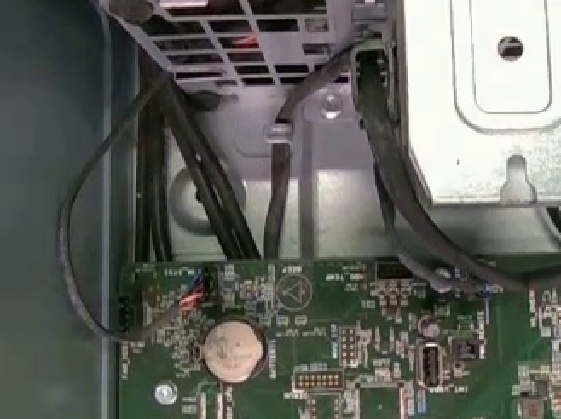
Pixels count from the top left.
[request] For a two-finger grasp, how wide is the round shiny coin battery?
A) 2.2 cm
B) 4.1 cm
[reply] A) 2.2 cm
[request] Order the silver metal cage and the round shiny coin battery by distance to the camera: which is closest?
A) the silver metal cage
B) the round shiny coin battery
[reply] A) the silver metal cage
